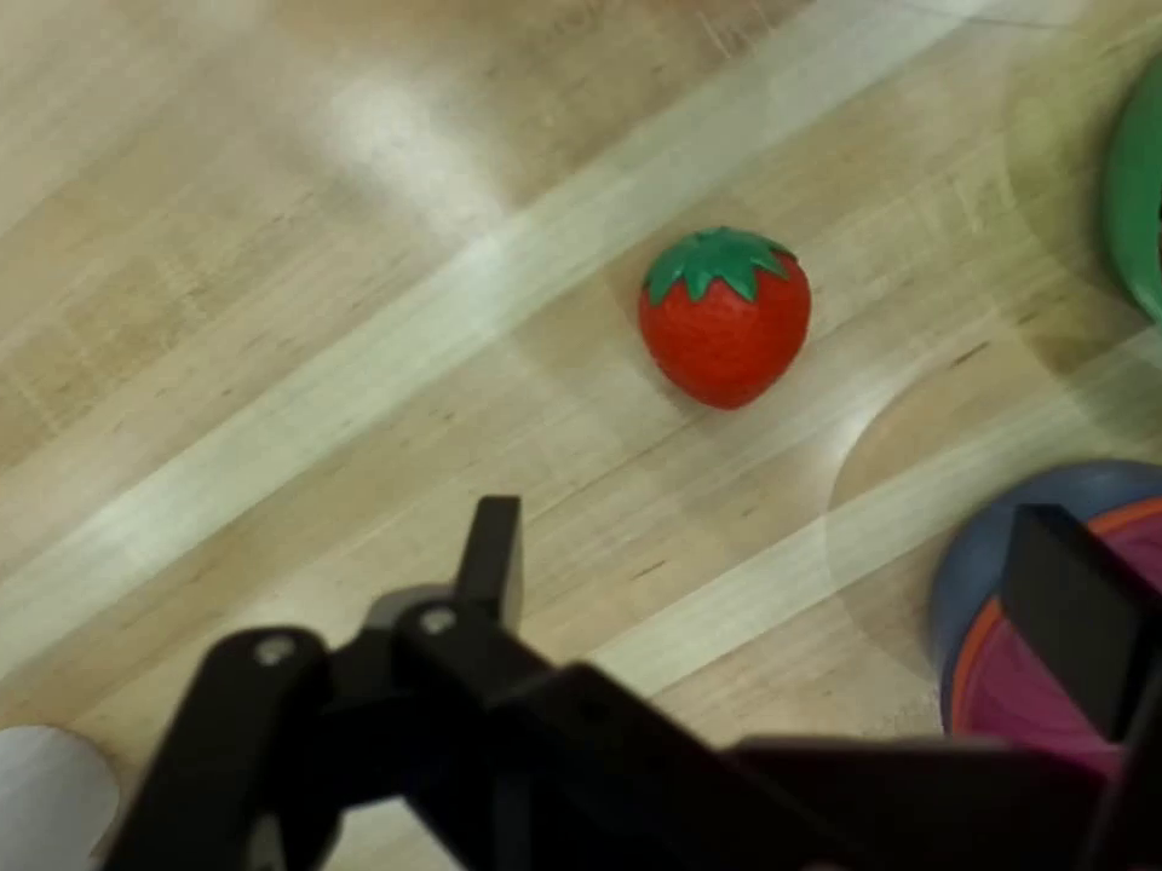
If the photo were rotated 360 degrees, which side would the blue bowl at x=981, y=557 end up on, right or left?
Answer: right
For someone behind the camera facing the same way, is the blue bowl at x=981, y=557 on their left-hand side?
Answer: no
